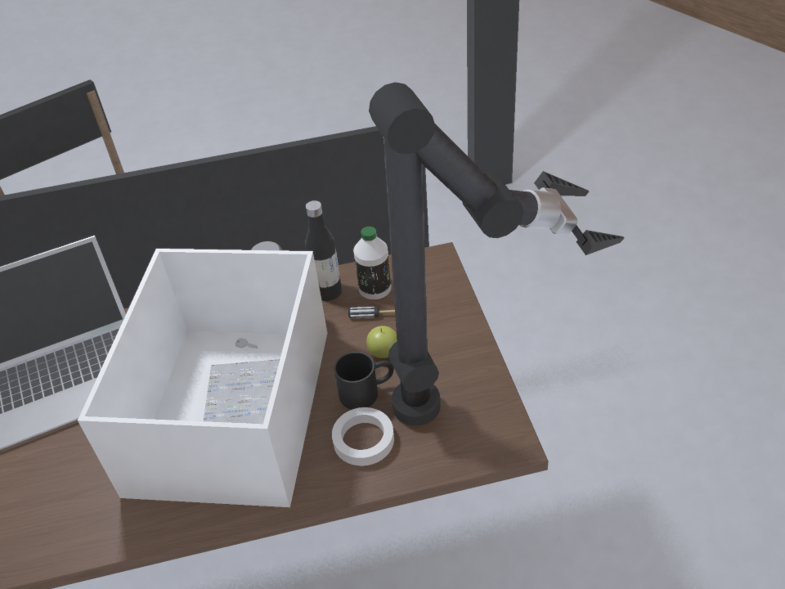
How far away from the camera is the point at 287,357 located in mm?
1354

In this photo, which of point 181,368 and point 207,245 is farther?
point 207,245

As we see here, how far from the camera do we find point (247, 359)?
5.371ft

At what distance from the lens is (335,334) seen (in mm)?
1674

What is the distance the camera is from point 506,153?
3.363 metres

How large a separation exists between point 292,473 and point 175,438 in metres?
0.220

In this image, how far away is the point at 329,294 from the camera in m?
1.732

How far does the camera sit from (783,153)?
3.501 meters

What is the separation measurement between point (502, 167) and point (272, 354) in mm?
2000

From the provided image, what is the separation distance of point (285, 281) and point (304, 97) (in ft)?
8.831

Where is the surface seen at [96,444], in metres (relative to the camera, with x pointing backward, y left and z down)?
(-1.320, 0.472, 0.239)

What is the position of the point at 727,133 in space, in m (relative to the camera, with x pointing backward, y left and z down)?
(-3.629, -1.464, -0.703)

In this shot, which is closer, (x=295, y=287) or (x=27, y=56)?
(x=295, y=287)

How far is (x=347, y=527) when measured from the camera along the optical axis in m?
2.383

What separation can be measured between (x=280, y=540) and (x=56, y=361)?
97.5 centimetres

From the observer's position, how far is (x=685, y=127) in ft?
12.093

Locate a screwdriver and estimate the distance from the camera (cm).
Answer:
(366, 312), 168.6 cm
